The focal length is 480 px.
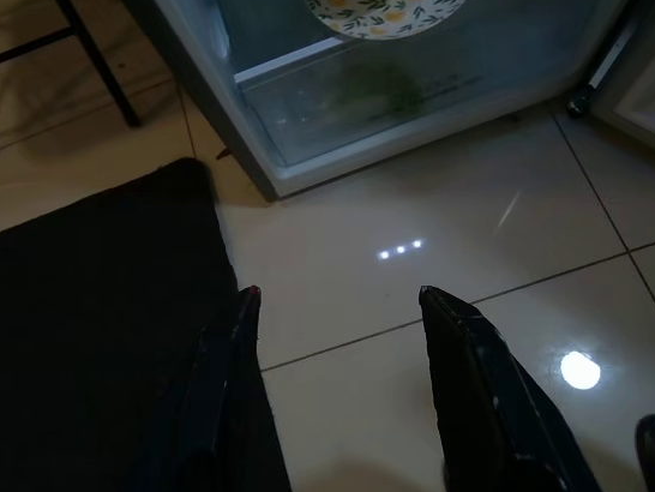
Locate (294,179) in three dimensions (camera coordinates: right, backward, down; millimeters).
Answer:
(-40, -573, -79)

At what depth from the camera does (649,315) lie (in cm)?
54.2

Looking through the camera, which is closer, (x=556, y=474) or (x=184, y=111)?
(x=556, y=474)

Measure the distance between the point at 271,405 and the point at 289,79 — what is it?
36.2 centimetres

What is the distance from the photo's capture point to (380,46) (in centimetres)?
39.4

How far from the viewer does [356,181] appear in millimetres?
617

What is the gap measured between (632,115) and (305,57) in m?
0.365

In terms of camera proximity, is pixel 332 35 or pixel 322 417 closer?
pixel 332 35

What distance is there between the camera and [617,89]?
1.627 feet

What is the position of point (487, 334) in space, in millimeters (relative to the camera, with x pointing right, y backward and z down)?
(27, -84, 15)

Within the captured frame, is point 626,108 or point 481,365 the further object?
point 626,108

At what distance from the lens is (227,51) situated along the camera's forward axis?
38.2cm

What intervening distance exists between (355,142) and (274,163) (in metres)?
0.101

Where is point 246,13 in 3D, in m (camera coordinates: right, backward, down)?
(-0.069, -0.405, -0.197)

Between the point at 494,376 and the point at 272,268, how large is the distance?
0.540 metres

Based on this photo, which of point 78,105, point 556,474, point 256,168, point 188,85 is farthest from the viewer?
point 78,105

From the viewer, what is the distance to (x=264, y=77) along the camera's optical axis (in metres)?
0.382

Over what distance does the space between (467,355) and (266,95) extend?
0.362m

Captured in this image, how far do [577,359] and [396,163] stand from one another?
306 mm

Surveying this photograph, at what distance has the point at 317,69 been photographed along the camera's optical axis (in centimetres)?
39.4

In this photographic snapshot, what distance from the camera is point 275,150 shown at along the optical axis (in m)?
0.510

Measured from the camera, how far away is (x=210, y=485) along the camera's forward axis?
0.065 metres

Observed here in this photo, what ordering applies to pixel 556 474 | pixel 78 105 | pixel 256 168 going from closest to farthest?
pixel 556 474 < pixel 256 168 < pixel 78 105
